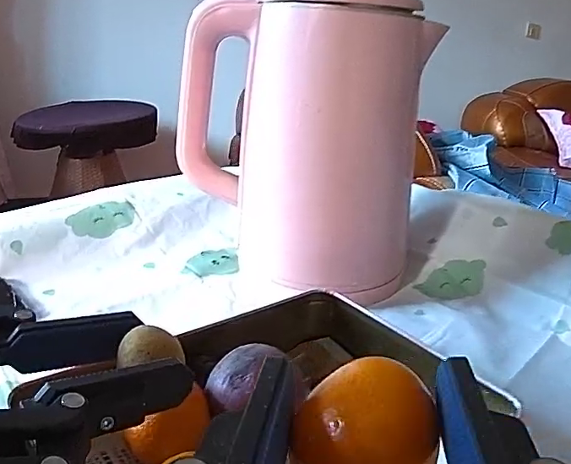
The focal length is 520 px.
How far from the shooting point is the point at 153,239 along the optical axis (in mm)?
462

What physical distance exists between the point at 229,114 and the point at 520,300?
2192mm

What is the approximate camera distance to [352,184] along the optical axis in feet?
1.17

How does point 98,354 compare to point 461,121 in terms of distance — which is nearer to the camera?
point 98,354

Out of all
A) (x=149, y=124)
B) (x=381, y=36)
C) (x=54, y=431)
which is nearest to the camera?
(x=54, y=431)

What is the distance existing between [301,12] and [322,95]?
58mm

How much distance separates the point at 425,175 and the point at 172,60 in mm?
1519

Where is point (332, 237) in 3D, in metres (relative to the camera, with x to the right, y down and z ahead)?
(0.033, 0.004, 0.370)

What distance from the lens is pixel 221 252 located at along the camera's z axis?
46.1 cm

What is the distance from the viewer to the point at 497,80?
8.612 feet

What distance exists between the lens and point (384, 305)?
38.9 centimetres

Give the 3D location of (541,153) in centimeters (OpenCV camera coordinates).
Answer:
(120.1, -38.1, 222.9)

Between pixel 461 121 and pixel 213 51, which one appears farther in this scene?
pixel 461 121

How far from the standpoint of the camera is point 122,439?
0.752 feet

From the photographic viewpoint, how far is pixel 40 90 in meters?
2.22

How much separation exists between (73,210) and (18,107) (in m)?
2.16

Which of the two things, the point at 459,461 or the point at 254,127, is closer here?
the point at 459,461

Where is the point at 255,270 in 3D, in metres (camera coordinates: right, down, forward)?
(-0.024, 0.030, 0.407)

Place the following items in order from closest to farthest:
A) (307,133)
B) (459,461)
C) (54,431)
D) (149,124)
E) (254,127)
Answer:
(459,461)
(54,431)
(307,133)
(254,127)
(149,124)

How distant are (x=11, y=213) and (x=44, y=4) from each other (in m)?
2.11

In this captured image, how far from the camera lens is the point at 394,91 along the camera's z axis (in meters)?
0.34

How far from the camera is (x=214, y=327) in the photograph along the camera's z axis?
0.892 feet

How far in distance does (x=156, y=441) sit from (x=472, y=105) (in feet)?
8.90
